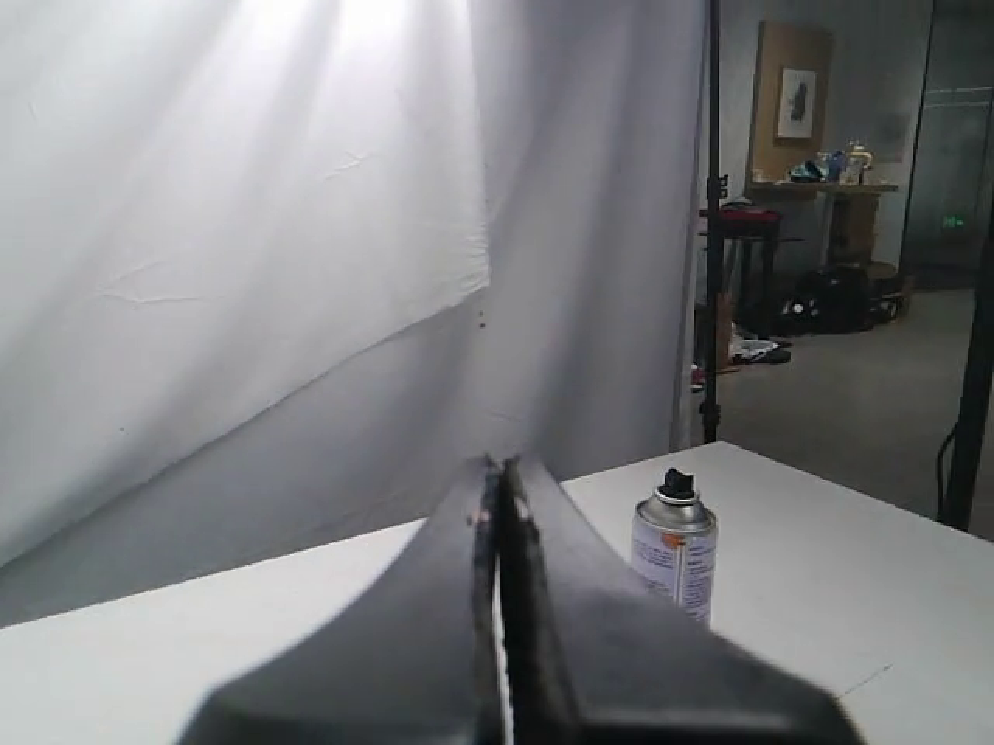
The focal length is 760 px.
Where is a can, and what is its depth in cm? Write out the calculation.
Pixel: (674, 531)
Endpoints: (633, 542), (715, 548)
Size in the image = √((715 - 633)² + (548 - 542)²) = 82 px
Real size ≈ 5.7 cm
Depth = focal length · real size / size in the image = 760 · 5.7 / 82 = 52.8 cm
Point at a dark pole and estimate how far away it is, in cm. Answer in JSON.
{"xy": [712, 131], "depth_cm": 131.7}
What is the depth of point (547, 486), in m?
0.105
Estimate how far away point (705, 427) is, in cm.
142.3
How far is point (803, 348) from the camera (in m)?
5.134
